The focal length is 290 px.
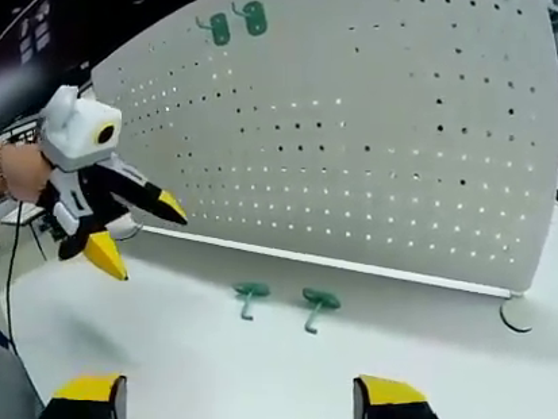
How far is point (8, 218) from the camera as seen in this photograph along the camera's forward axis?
60.6 centimetres

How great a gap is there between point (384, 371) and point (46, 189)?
376 mm

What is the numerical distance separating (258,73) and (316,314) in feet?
0.91

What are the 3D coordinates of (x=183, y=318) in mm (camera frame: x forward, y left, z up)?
(300, 109, -125)

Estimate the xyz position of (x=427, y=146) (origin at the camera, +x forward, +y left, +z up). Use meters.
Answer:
(0.254, -0.149, 0.066)

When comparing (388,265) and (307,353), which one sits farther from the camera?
(388,265)

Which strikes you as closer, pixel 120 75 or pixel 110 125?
pixel 110 125

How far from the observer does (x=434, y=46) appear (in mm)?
209

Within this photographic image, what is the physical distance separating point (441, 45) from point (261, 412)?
35.7 centimetres

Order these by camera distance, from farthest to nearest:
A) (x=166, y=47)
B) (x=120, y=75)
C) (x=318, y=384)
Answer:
(x=120, y=75), (x=166, y=47), (x=318, y=384)

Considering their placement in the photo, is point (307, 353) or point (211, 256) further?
point (211, 256)

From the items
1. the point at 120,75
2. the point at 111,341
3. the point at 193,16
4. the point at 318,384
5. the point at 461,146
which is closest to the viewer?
the point at 318,384

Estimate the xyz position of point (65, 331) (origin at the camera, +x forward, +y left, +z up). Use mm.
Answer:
(280, 285, -160)

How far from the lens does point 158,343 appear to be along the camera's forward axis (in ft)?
0.86

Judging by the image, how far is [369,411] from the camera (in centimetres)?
7.6

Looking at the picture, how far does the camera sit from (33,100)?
58.1 centimetres

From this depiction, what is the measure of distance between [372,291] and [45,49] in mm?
954

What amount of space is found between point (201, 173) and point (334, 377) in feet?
1.08

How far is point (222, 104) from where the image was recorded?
1.147 ft

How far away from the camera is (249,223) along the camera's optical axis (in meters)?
0.41

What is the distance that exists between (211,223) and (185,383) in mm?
275

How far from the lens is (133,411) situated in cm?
18.0

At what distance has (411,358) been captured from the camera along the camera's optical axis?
0.21 meters
